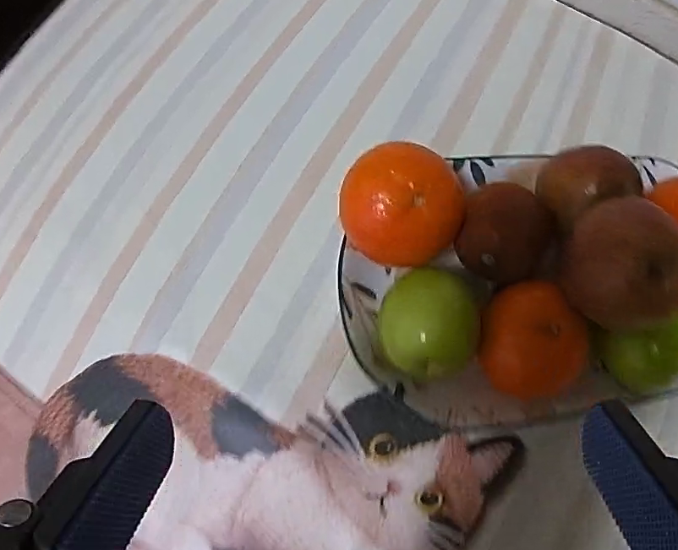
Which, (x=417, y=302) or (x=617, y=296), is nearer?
(x=617, y=296)

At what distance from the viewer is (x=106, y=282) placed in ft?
1.016

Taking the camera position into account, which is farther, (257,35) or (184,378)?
(257,35)

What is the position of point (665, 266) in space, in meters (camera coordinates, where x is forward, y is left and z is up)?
(0.196, -0.144, 0.003)

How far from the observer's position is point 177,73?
1.166 feet

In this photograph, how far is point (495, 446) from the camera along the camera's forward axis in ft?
0.912

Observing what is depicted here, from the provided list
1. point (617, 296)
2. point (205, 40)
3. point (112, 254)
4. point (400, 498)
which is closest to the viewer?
point (617, 296)

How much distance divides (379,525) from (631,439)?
212mm

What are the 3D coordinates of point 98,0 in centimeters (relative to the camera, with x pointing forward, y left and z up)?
(38.4, 22.2, 24.3)

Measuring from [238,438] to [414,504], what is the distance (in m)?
0.106

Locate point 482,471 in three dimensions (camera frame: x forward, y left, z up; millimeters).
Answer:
(274, -80, -114)

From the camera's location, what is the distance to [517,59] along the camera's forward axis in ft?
1.173

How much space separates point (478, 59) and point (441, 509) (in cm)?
31.3

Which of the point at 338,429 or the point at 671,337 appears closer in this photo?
the point at 671,337

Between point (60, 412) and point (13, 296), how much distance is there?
0.089 metres

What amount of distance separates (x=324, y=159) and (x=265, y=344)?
12.5 cm

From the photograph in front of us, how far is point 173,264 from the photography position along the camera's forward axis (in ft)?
1.027

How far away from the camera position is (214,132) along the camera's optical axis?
34.0cm

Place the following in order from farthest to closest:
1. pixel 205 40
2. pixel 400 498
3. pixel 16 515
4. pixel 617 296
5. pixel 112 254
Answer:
pixel 205 40
pixel 112 254
pixel 400 498
pixel 617 296
pixel 16 515

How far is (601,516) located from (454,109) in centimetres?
28.8

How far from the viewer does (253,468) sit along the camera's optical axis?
0.277 metres

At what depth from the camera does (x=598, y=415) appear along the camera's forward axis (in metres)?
0.101

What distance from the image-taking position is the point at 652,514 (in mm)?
73
